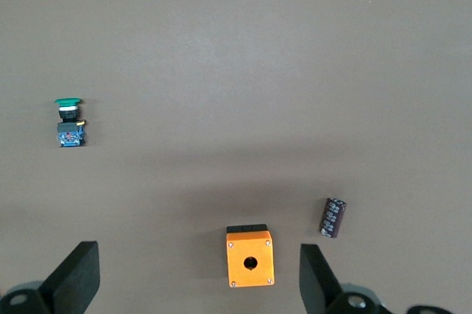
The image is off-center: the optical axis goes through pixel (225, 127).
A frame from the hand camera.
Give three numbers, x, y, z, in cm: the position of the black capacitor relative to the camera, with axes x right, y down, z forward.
18.5, 14.0, 58.1

